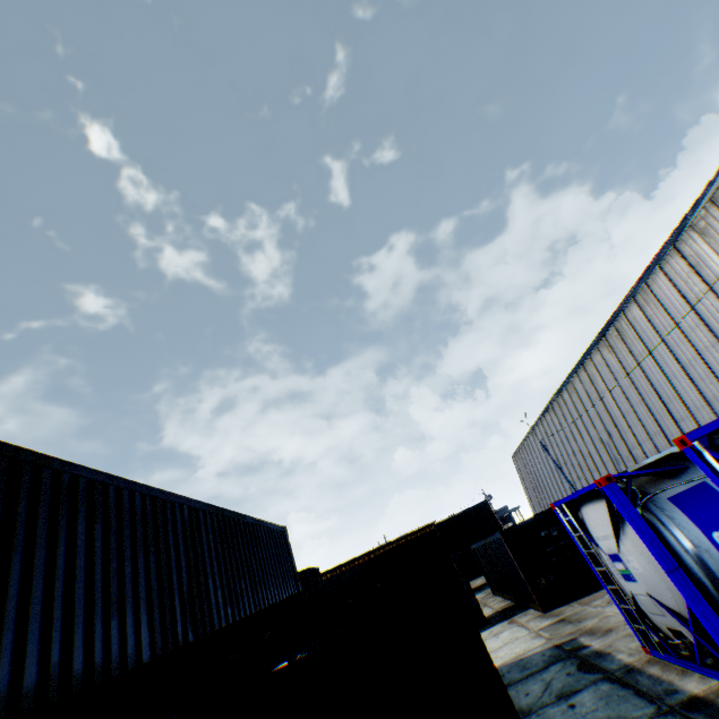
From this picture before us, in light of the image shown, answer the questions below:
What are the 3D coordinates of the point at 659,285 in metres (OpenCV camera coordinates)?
(17.02, -4.16, 20.54)

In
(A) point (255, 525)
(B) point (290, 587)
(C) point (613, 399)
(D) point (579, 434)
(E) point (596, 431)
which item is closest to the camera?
(A) point (255, 525)

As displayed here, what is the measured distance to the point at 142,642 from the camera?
5.22 m

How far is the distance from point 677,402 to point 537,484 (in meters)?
29.4

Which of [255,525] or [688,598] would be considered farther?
[255,525]

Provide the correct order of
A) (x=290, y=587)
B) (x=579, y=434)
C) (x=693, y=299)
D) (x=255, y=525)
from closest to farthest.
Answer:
(x=255, y=525) < (x=290, y=587) < (x=693, y=299) < (x=579, y=434)

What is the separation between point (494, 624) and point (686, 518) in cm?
1306

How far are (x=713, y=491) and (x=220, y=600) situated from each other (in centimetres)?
933

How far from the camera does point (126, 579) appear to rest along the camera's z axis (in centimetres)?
541

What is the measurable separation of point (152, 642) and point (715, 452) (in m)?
7.84

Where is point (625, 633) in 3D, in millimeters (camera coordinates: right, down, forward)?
(6301, 6486, 8581)

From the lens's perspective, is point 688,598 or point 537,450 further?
point 537,450

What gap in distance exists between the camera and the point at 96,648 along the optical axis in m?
4.54

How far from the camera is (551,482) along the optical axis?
41.8 m

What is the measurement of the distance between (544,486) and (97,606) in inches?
1928

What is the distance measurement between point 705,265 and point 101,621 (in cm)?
2512

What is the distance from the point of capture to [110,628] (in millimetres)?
4833

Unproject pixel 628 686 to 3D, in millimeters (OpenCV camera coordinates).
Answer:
(4732, 5743, 6365)

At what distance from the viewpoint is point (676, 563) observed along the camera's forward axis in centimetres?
557

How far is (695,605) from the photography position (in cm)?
530

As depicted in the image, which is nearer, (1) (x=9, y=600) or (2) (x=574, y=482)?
(1) (x=9, y=600)

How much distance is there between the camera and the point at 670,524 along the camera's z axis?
588 centimetres

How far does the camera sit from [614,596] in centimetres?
754
